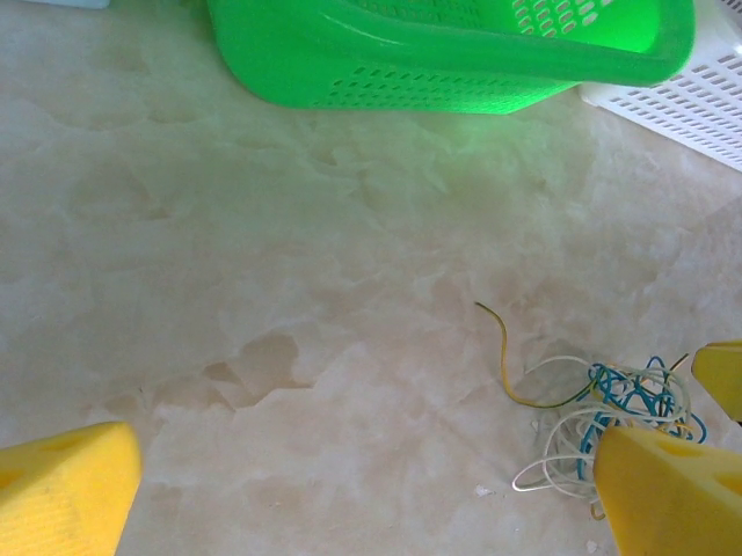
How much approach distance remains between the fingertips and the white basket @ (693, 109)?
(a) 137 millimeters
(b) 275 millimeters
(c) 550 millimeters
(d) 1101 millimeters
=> b
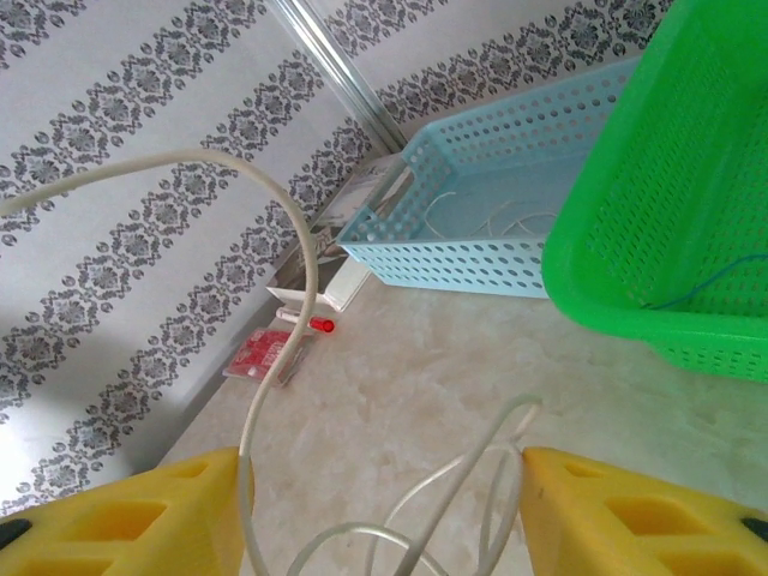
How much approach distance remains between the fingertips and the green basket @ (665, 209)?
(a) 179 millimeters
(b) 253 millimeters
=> b
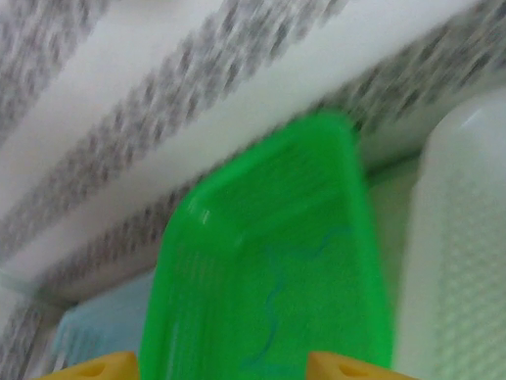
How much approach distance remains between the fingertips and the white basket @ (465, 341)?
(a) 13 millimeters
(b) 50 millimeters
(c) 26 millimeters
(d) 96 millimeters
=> d
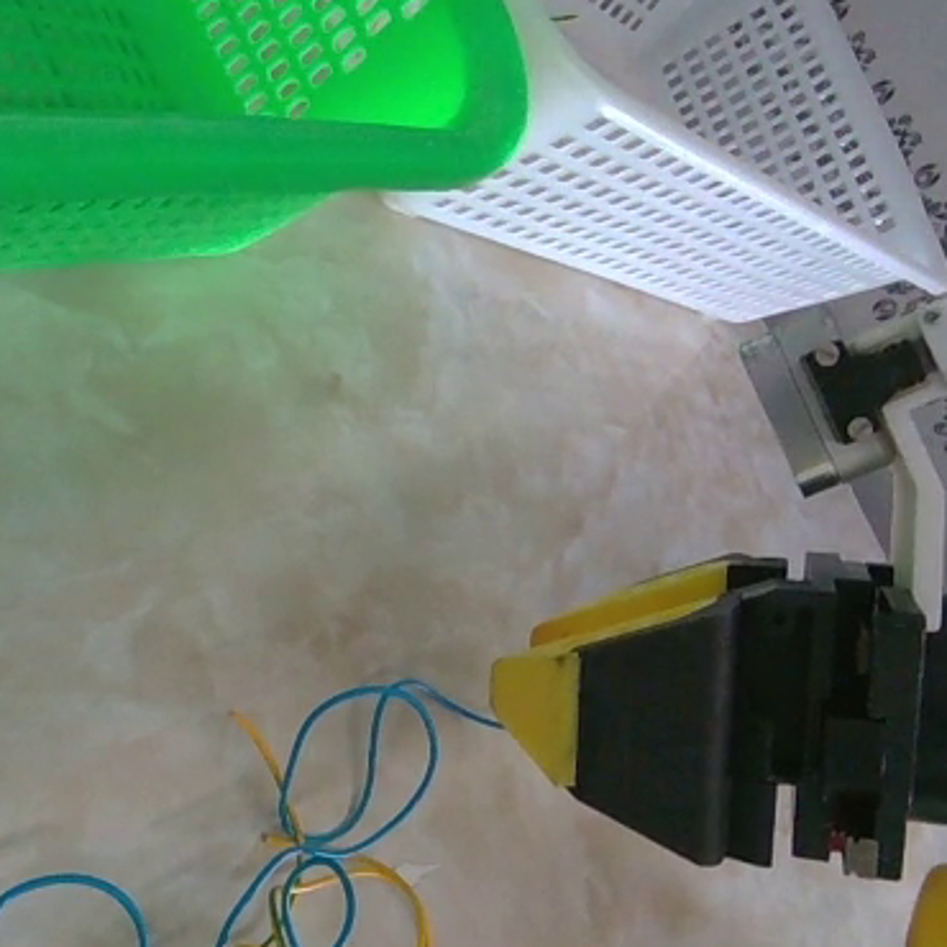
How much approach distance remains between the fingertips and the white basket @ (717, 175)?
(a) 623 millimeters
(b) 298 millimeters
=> b
